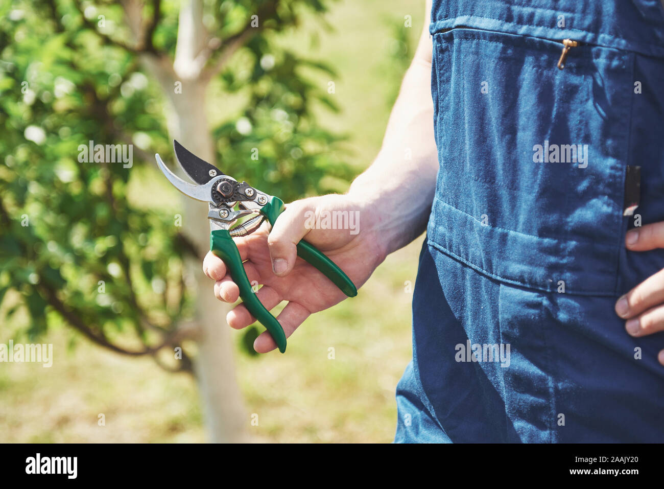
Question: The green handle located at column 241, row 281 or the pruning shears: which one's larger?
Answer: The pruning shears.

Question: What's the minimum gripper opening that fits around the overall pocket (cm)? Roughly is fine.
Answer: 19 cm.

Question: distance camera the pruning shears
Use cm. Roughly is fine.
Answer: 82 cm.

